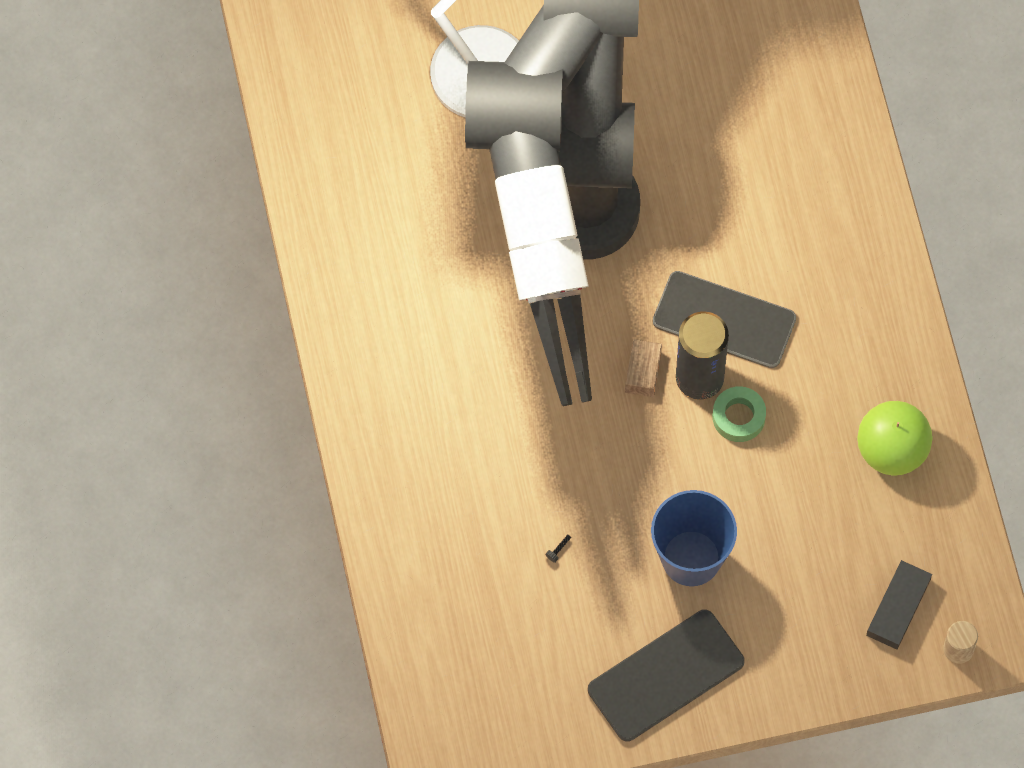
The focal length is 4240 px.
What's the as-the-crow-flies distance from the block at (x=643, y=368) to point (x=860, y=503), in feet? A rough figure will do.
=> The distance separating the block at (x=643, y=368) and point (x=860, y=503) is roughly 1 foot.
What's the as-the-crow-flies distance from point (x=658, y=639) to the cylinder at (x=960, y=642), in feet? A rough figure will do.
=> The distance separating point (x=658, y=639) and the cylinder at (x=960, y=642) is roughly 1 foot.
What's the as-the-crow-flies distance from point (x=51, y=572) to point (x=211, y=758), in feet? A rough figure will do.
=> The distance separating point (x=51, y=572) and point (x=211, y=758) is roughly 1 foot.
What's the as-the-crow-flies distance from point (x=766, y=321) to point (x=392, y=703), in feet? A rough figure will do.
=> The distance separating point (x=766, y=321) and point (x=392, y=703) is roughly 2 feet.
